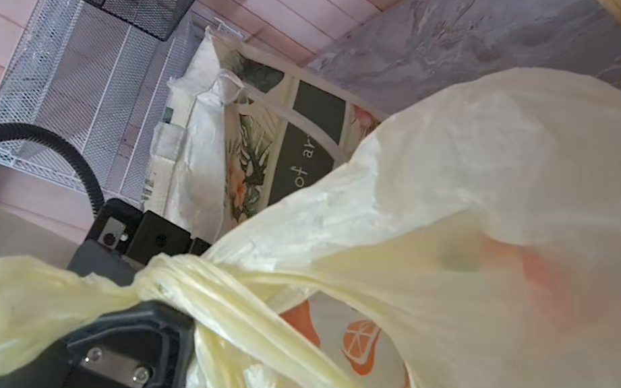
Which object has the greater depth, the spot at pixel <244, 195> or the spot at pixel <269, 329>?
The spot at pixel <244, 195> is more distant.

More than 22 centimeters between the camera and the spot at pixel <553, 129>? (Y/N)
N

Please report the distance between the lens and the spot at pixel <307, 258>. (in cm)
Close to 13.0 centimeters.

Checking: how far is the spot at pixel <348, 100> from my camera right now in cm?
Maybe 50.3 centimeters.

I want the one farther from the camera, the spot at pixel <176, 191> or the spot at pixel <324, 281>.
The spot at pixel <176, 191>.

